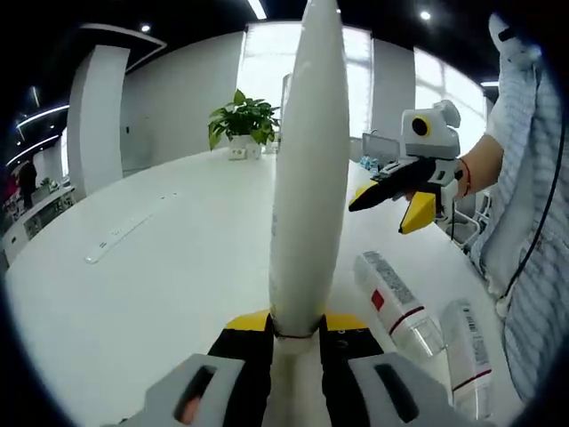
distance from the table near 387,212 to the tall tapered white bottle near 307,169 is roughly 35.3 centimetres
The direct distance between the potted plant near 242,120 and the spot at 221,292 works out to 89.4 centimetres.
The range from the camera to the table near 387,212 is 35.6 centimetres.
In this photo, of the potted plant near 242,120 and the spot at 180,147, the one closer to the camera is the potted plant near 242,120.
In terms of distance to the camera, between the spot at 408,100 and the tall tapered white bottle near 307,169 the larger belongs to the spot at 408,100.
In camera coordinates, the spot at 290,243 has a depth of 6.9 centimetres.
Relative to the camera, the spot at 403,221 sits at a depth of 12.6 centimetres.
